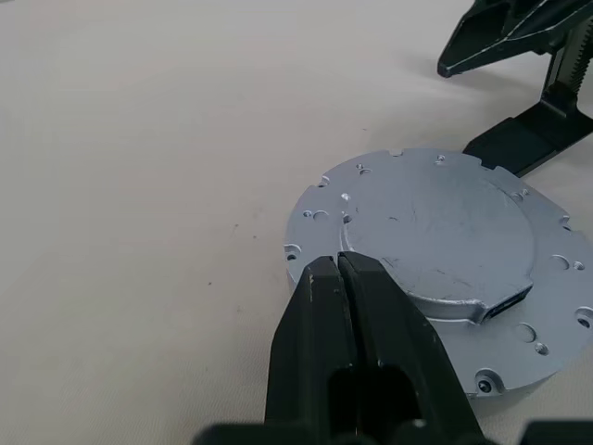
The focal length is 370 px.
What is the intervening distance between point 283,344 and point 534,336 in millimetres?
77

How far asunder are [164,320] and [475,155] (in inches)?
6.27

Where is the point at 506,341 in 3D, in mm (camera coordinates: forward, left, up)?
(99, -58, -32)

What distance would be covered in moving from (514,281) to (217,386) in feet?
0.321

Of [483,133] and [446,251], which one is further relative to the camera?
[483,133]

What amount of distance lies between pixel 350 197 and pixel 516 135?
0.107 metres

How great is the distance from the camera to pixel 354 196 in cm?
13.7

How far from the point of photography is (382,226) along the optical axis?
12.5 cm

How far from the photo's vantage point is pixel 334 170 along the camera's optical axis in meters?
0.150

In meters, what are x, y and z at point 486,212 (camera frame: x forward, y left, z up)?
(0.124, -0.065, 0.004)

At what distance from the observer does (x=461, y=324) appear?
0.340 feet

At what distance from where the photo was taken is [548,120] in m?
0.187

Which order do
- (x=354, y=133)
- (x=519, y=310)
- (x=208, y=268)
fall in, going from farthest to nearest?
1. (x=354, y=133)
2. (x=208, y=268)
3. (x=519, y=310)

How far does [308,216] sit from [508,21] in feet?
0.352

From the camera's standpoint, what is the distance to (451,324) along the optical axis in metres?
0.104

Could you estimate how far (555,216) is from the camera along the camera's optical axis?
0.418 feet

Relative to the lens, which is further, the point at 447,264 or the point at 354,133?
the point at 354,133

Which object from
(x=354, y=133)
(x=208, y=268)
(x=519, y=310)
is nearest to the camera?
(x=519, y=310)

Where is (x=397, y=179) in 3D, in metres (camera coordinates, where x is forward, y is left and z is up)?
(0.140, -0.039, 0.018)

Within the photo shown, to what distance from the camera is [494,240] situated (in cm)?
11.6

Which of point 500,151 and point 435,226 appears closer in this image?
point 435,226

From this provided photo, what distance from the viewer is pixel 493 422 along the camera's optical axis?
0.107 metres
